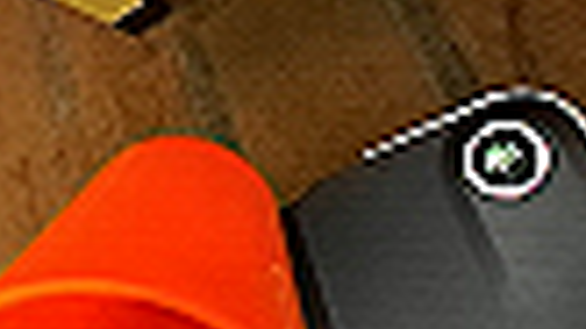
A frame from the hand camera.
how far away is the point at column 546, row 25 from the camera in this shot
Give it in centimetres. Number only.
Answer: 76.0
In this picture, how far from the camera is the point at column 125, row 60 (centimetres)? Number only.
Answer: 109.1
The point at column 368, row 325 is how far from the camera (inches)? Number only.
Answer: 19.7
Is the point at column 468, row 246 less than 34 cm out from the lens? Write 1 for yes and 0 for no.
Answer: 0
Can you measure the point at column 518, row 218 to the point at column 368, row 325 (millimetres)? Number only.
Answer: 133
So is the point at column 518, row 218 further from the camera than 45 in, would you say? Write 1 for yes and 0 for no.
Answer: 0
